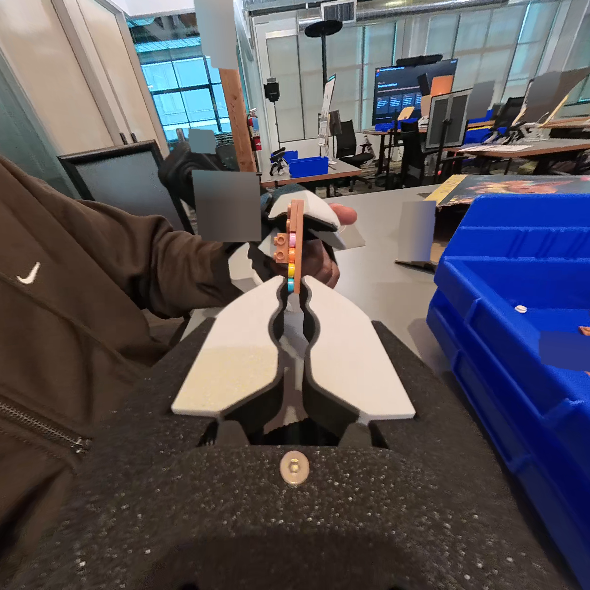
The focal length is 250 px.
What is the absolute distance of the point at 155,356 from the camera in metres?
0.328

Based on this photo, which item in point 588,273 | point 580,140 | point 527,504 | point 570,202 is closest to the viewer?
point 527,504

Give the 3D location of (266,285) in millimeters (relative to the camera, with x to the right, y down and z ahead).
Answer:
(-13, -4, 116)

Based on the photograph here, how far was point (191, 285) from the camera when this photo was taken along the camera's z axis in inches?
13.92

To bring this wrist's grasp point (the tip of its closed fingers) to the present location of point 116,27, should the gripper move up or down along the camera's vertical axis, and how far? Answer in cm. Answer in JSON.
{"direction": "up", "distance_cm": 315.7}

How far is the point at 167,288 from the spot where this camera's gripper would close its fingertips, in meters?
0.286

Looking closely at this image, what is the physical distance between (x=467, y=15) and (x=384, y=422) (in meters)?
8.036

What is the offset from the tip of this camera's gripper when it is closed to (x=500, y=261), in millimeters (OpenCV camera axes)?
(178, -20, 69)

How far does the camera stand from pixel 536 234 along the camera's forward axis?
0.201 metres

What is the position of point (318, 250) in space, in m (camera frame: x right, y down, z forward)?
(0.023, -0.043, 0.236)

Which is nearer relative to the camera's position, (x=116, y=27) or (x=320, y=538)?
(x=320, y=538)

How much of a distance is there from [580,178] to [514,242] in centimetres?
46.5

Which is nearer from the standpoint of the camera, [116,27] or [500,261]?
[500,261]

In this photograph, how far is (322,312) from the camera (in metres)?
0.100

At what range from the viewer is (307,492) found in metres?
0.047

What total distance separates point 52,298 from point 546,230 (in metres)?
0.445

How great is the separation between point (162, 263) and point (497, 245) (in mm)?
398

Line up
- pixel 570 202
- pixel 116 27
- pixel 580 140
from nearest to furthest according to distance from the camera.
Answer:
pixel 570 202 → pixel 580 140 → pixel 116 27

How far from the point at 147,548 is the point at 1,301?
0.919 feet

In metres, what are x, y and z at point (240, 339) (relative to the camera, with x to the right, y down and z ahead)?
(-0.019, 0.015, 0.086)

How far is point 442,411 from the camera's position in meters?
0.065

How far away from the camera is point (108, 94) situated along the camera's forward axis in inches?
98.38

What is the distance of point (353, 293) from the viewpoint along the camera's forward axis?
366 millimetres

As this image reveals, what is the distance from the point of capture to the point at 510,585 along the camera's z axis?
0.122 feet

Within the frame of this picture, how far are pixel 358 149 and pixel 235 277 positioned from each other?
542.9 cm

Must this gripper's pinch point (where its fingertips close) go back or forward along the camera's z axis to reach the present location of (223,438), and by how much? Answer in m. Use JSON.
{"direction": "back", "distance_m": 0.087}

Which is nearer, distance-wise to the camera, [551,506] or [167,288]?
[551,506]
